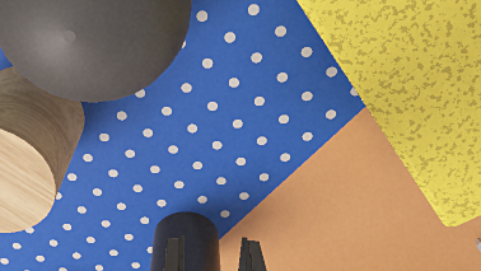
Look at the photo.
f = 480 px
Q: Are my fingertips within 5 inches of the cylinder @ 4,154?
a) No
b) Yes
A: b
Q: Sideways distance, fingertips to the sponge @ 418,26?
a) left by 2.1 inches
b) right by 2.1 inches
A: b
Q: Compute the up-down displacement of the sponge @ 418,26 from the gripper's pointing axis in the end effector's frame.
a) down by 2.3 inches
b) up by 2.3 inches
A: b
